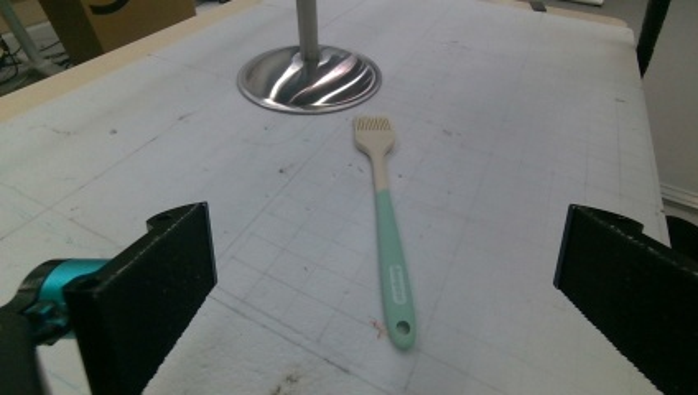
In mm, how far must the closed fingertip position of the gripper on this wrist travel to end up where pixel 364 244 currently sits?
112

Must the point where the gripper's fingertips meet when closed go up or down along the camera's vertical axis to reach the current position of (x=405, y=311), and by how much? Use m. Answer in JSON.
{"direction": "down", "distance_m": 0.052}

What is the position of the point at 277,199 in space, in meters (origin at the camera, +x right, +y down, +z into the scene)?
(-0.050, 0.002, 0.248)

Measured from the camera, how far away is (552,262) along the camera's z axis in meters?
0.22

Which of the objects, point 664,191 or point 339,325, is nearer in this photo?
point 339,325

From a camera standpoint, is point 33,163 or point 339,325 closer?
point 339,325

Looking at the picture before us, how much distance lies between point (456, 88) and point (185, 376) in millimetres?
335

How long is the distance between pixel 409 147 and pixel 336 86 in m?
0.11

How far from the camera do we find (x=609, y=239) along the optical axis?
0.08m

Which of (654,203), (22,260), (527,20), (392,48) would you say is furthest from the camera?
(527,20)

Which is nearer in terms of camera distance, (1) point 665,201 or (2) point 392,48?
(2) point 392,48

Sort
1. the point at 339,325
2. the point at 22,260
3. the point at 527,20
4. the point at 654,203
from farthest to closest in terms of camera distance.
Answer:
the point at 527,20 → the point at 654,203 → the point at 22,260 → the point at 339,325

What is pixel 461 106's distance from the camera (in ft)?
1.12

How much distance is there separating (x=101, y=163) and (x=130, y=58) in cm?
18.6

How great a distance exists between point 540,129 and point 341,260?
0.23 metres

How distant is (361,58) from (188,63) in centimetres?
18.9

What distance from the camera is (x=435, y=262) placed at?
215 millimetres

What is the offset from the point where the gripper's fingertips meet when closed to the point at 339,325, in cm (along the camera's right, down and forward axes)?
(-1.5, 5.9, 7.3)

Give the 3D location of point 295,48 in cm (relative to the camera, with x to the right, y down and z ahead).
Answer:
(-6.1, -16.9, 40.5)

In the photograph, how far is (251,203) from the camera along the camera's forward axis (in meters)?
0.24

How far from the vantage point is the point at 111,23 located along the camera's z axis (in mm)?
1381

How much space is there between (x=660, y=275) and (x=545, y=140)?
0.890 ft

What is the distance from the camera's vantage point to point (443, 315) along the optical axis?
0.627 feet

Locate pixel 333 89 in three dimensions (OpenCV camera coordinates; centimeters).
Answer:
(-1.6, -10.4, 34.6)

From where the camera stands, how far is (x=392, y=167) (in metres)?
0.28

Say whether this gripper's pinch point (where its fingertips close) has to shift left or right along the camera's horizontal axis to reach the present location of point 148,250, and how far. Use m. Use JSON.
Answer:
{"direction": "left", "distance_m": 0.048}

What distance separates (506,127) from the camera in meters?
0.32
